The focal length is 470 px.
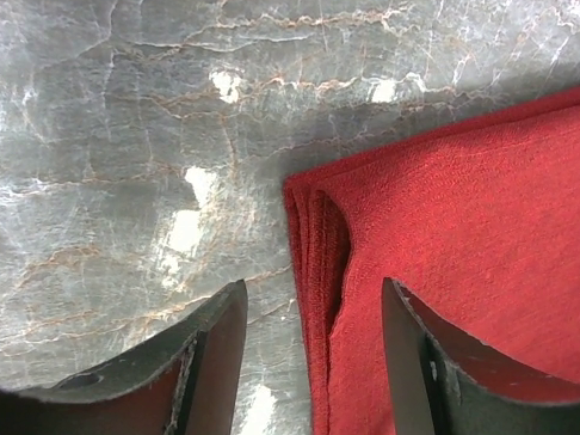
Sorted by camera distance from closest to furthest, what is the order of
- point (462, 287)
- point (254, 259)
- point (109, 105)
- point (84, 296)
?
1. point (109, 105)
2. point (84, 296)
3. point (254, 259)
4. point (462, 287)

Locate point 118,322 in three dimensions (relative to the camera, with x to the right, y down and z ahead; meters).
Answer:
(-0.064, 0.039, 0.179)

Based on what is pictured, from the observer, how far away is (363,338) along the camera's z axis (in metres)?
0.232

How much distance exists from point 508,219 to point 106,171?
0.624 feet

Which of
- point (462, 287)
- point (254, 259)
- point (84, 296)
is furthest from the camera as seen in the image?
point (462, 287)

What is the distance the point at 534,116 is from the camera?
20.4cm

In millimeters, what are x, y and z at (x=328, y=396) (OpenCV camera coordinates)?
(21, 94, 242)

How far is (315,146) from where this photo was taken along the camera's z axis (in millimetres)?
175

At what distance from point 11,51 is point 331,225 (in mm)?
117

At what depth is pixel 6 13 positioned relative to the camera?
122mm

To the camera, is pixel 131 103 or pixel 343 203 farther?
pixel 343 203

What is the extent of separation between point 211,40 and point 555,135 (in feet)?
0.527

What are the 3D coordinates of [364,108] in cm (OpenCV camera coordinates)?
(2.8, -4.1, 17.6)

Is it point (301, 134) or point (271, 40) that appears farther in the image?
point (301, 134)

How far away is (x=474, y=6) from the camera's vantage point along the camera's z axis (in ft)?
0.567

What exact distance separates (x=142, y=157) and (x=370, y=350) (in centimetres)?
15.4

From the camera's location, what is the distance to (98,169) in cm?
14.9

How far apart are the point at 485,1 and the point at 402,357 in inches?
5.49

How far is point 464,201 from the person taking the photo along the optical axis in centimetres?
21.1

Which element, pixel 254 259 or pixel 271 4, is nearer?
pixel 271 4

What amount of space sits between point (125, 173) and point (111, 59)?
3.5 cm

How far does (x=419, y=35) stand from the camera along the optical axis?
6.67 inches

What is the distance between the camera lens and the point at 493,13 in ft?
0.582
